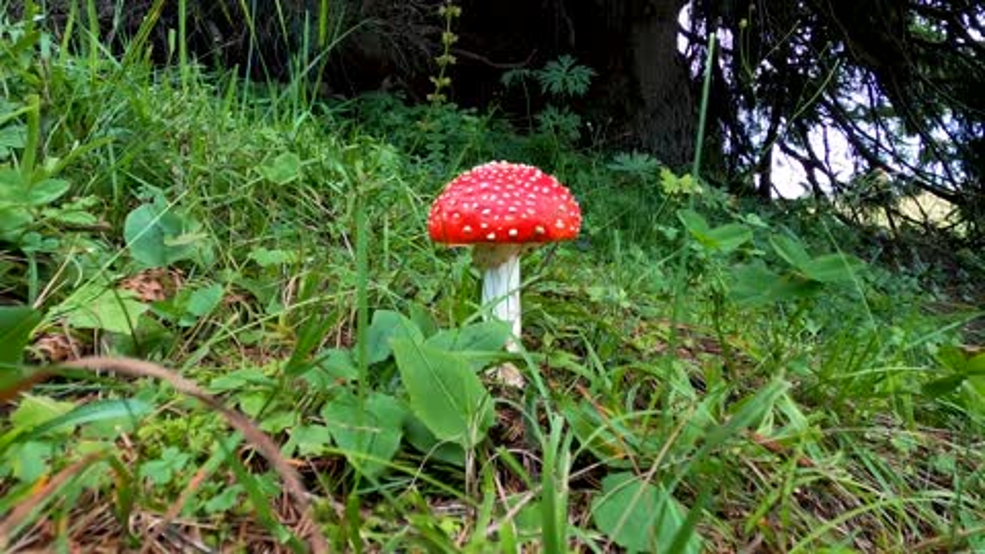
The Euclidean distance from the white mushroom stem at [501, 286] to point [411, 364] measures 19.5 cm.
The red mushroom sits 89.3 cm from the camera.
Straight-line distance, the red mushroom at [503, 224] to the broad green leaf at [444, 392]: 15.7 cm.
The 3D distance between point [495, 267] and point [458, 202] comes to 7.4 cm.
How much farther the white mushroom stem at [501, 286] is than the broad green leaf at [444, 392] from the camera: 18.2 cm.
